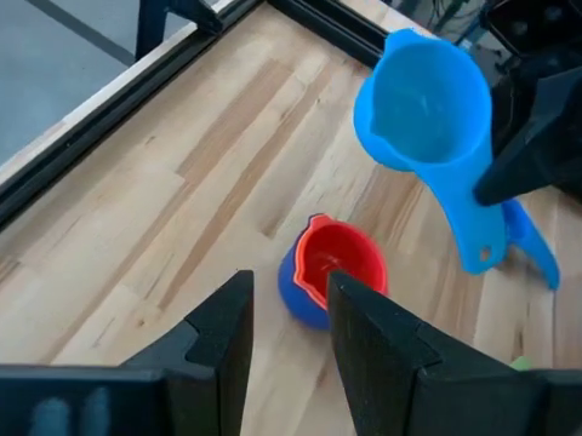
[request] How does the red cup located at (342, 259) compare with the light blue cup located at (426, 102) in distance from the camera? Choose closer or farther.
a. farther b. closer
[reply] a
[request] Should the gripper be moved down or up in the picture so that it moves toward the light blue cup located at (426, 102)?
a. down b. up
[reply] b
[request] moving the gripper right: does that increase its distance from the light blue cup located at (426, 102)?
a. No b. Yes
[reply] a
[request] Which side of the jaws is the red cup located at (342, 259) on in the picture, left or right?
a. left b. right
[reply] b
